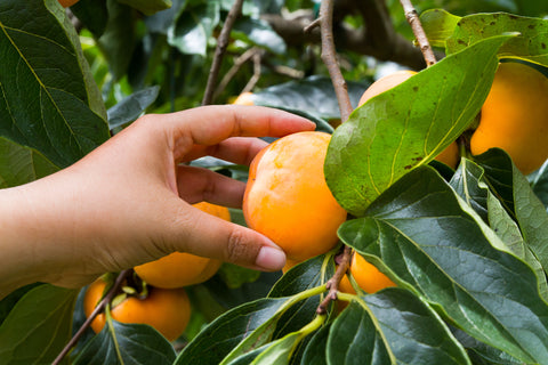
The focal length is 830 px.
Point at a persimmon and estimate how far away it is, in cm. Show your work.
Pixel: (293, 196)
Edge pixels: (284, 137), (303, 260)
Size in pixels = √((303 - 284)² + (260 - 137)²) = 124 px
True size ≈ 6.9 cm
Depth = focal length × true size / size in pixels = 830 × 6.9 / 124 = 46.2 cm
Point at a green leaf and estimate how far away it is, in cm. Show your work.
Pixel: (408, 126)
Edge pixels: (332, 189), (508, 37)
Size in pixels = √((508 - 332)² + (189 - 37)²) = 233 px
True size ≈ 11.6 cm
Depth = focal length × true size / size in pixels = 830 × 11.6 / 233 = 41.3 cm
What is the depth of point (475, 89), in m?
0.40
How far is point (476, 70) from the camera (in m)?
0.40
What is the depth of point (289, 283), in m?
0.47
